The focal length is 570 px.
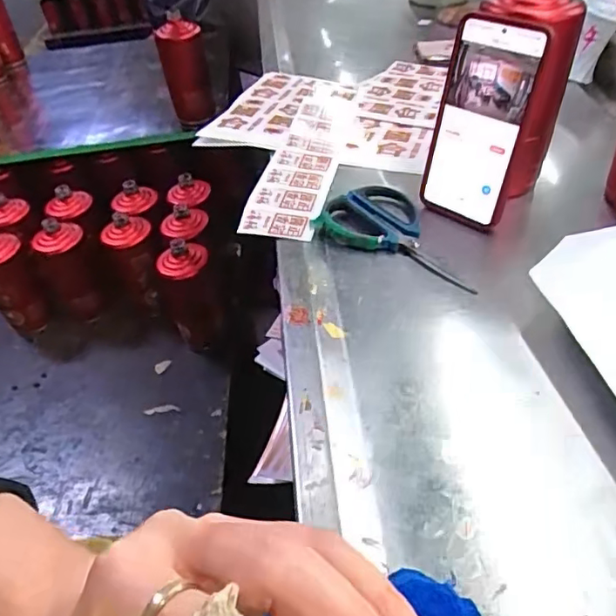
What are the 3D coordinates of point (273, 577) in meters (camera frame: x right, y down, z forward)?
(-0.010, 0.078, 0.167)

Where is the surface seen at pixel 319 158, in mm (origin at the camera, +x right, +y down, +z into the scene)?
(12, -163, 610)

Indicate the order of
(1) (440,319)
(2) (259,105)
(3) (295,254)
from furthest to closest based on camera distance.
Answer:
1. (2) (259,105)
2. (3) (295,254)
3. (1) (440,319)

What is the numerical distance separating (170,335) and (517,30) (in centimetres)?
69.2

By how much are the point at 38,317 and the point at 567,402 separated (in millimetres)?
885

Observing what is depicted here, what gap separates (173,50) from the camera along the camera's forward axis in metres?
1.037

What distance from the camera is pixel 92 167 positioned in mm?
1240

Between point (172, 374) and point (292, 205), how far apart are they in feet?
1.550

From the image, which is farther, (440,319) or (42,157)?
(42,157)

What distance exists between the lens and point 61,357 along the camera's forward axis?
989 mm

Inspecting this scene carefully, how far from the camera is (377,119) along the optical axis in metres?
0.690

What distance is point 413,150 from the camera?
2.065ft

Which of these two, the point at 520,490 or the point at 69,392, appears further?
the point at 69,392

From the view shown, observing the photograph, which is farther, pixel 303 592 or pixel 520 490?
pixel 520 490

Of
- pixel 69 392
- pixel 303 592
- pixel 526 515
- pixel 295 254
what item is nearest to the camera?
pixel 303 592

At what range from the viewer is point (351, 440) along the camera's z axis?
0.354 metres

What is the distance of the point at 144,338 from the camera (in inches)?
37.95

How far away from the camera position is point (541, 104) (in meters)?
0.453

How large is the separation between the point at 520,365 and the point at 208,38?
1236 millimetres

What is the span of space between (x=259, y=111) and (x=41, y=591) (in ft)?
1.938

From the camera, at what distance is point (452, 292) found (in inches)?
17.82

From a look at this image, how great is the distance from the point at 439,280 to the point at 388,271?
0.142 ft

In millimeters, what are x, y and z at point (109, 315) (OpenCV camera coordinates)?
(-341, 13, 986)
